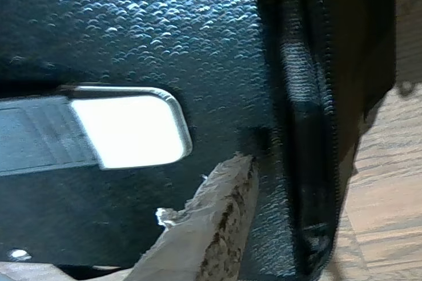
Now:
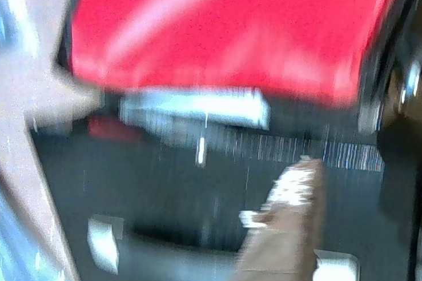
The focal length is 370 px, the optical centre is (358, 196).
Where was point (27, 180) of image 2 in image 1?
out of view
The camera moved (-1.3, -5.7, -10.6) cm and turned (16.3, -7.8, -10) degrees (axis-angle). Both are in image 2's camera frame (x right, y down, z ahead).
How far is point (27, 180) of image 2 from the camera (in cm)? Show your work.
In image 1: out of view, so can't triangulate
Depth by eye ≈ 48.1 cm
